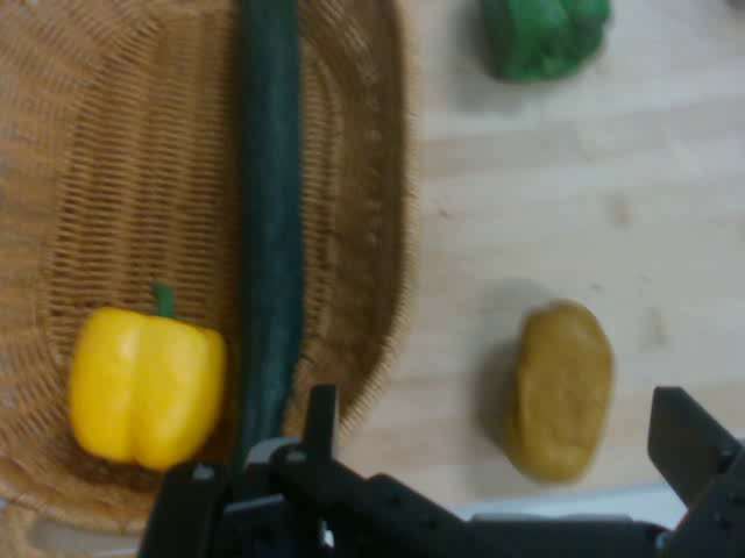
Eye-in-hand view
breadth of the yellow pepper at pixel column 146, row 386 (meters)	0.074
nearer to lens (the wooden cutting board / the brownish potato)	brownish potato
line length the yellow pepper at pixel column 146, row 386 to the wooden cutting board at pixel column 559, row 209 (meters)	0.253
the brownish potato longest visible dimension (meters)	0.092
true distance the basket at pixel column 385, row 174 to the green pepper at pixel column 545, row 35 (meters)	0.121
